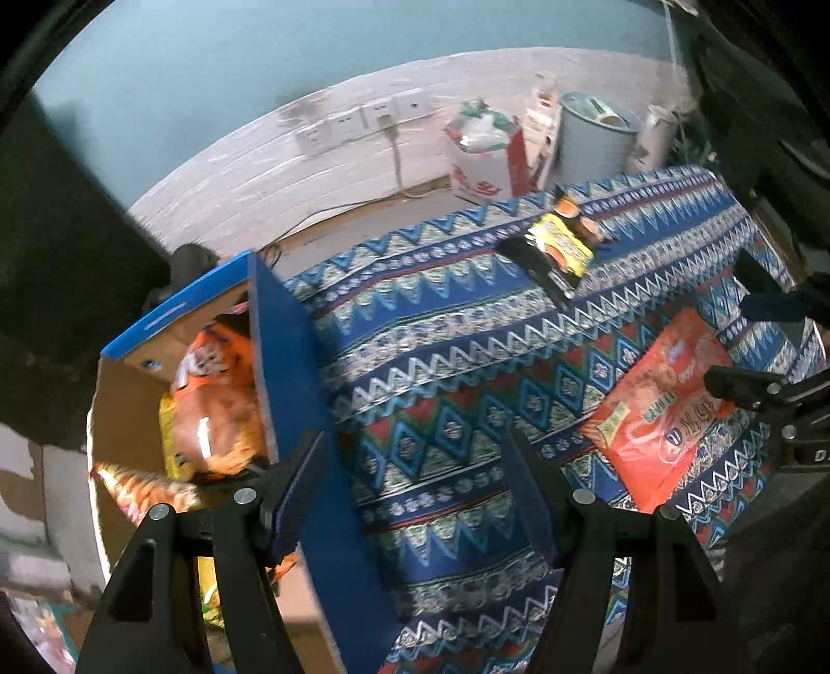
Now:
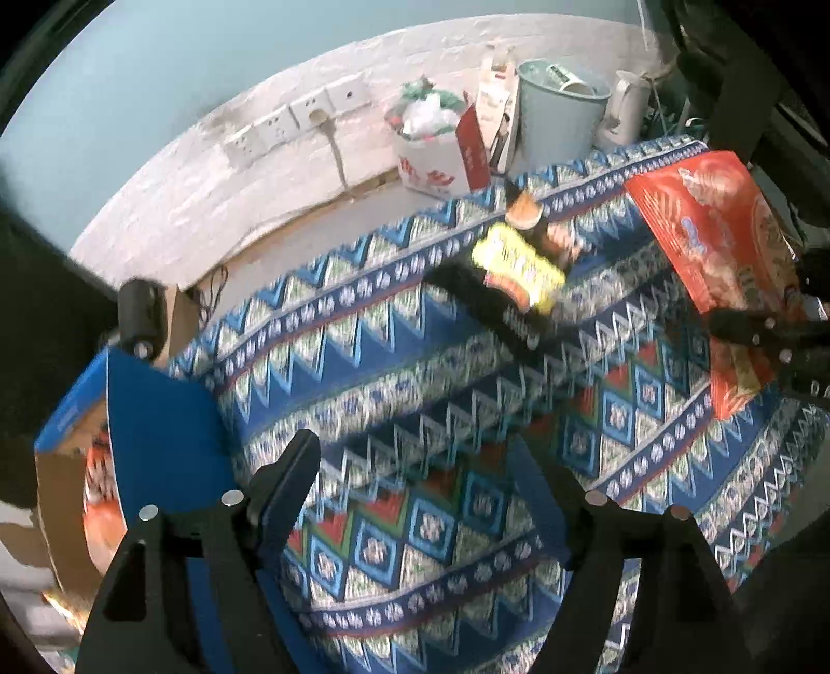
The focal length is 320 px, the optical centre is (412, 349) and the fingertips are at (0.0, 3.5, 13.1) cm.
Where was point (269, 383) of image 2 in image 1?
[374, 305]
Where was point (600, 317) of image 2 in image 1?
[616, 288]
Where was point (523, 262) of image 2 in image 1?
[565, 240]
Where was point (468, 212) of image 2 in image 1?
[526, 207]
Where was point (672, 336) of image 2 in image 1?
[669, 309]
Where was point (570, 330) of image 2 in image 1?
[595, 293]
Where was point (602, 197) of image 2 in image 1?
[622, 208]
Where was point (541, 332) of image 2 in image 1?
[575, 289]
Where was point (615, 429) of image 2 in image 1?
[627, 365]
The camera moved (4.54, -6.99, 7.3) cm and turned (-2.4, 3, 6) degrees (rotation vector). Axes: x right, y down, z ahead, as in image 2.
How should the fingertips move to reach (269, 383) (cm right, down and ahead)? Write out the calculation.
In image 1: (374, 305)
Lens distortion: small
With the camera's turn undone = (374, 305) rotated by (2.4, -3, -6) degrees = (351, 296)
Shift in y = 296 − 383 = -87 px
Pixels from centre = 296 − 349 = -53 px
Depth = (focal length × move down − pixels from centre × move ahead) / shift = (320 × (-6.99) − (-53) × 7.3) / (-87) = (-2236.8 − (-386.9)) / (-87) = -1849.9 / (-87) = 21.3 cm
Right of the camera ≈ -10.3 cm
Down from the camera ≈ 2.5 cm
Offset = (right, down, depth) − fingertips = (-10.3, 2.5, 21.3) − (0.0, 3.5, 13.1) = (-10.3, -1.0, 8.2) cm
Between the fingers? no
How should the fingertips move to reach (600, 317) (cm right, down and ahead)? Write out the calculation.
In image 1: (616, 288)
Lens distortion: too large to triangulate
Depth ≈ 20.7 cm
Right of the camera ≈ 14.0 cm
Down from the camera ≈ -2.4 cm
Offset = (right, down, depth) − fingertips = (14.0, -2.4, 20.7) − (0.0, 3.5, 13.1) = (14.0, -5.9, 7.6) cm
Between the fingers? no
